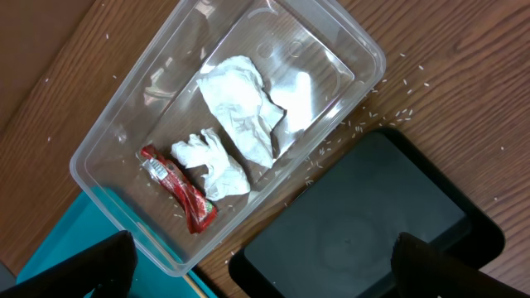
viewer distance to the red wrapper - 0.366 meters
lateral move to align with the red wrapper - left by 0.132 meters
